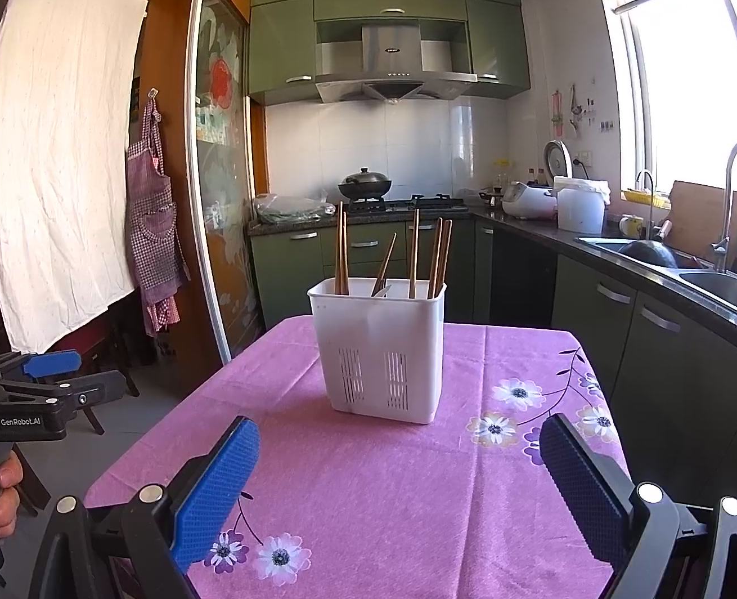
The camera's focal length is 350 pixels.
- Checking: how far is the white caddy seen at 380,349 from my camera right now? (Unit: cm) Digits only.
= 36.2
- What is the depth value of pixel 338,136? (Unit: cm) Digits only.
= 219.6
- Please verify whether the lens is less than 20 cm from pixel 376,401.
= no
